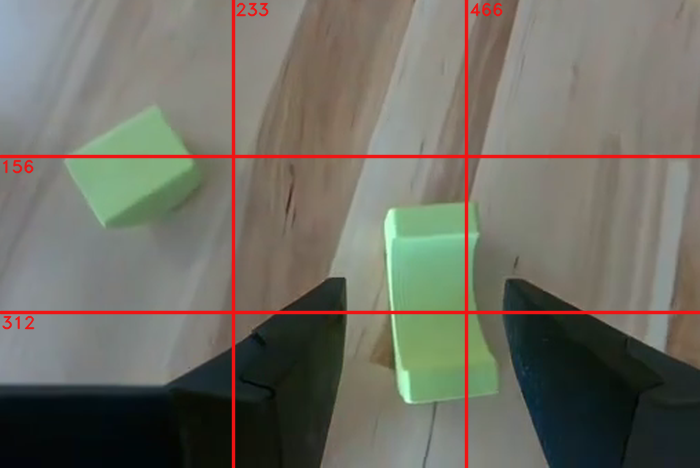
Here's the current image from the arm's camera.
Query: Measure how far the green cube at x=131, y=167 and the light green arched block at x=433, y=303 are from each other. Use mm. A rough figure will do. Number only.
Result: 113
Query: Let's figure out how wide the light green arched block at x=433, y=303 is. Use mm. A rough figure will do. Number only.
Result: 27
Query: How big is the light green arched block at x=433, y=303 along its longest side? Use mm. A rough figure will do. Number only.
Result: 62
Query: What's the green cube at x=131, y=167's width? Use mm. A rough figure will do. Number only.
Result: 37
